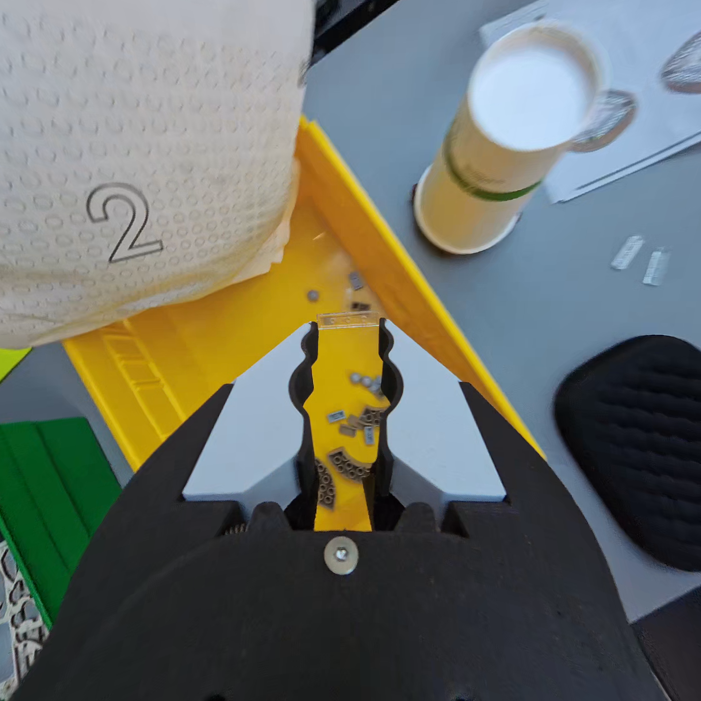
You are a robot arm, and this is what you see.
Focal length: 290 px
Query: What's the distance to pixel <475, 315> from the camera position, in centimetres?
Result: About 26.9 cm.
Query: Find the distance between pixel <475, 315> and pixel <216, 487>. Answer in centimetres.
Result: Estimated: 25.7 cm.
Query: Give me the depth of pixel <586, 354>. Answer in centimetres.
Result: It's roughly 25.8 cm from the lens.
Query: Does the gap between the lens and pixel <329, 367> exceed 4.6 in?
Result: yes
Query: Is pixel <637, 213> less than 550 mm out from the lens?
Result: yes
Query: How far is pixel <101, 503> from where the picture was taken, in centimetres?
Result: The camera is 27.8 cm from pixel <101, 503>.
